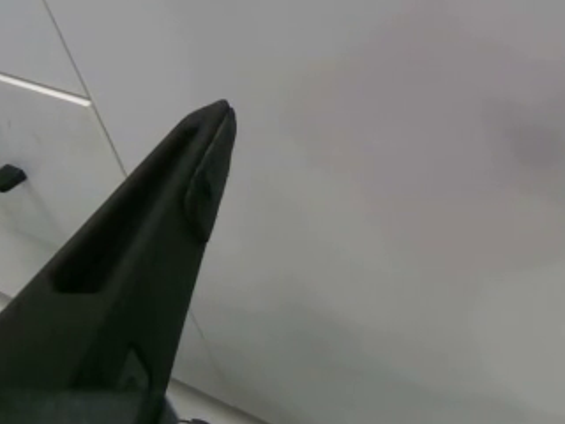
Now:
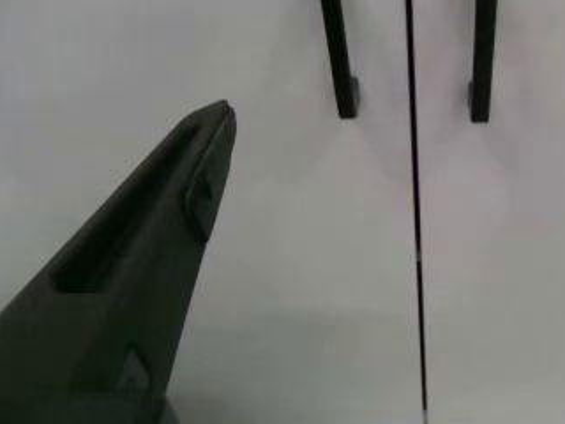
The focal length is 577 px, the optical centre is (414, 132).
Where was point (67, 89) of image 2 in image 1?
[299, 82]
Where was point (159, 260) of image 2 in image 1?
on the gripper
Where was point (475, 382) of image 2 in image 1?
out of view
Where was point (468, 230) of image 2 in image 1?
out of view
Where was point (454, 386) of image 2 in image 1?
out of view
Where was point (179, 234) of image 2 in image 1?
on the gripper
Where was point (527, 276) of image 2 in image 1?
out of view
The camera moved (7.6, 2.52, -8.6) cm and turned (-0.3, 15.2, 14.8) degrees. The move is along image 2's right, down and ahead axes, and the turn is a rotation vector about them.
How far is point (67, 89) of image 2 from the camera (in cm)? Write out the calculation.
In image 1: (299, 82)
Lens distortion: small
Corrected for the turn = (299, 82) rotated by (0.3, -15.2, -14.8) degrees = (118, 129)
Shift in x = 118 - 67 = 51 px
Pixels from centre = 118 - 414 = -296 px
Depth = (focal length * move right - pixels from centre * move ahead) / shift = (577 * 7.6 - (-296) * (-8.6)) / 51 = (4385.2 - 2545.6) / 51 = 1839.6 / 51 = 36.1 cm
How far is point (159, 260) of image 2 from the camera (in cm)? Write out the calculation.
In image 1: it moves with the camera, so can't triangulate
Depth by eye ≈ 8.4 cm
